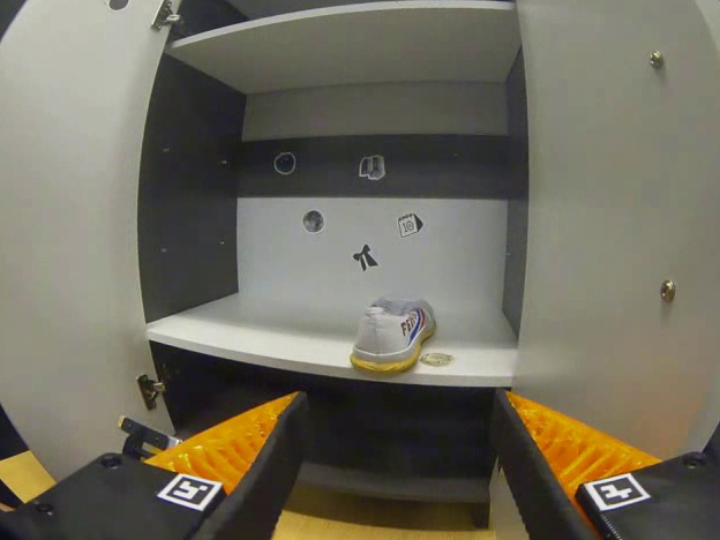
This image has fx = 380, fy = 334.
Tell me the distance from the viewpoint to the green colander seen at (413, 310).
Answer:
no green colander in view
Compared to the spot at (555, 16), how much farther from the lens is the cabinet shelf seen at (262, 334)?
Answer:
~288 mm
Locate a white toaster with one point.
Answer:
no white toaster visible
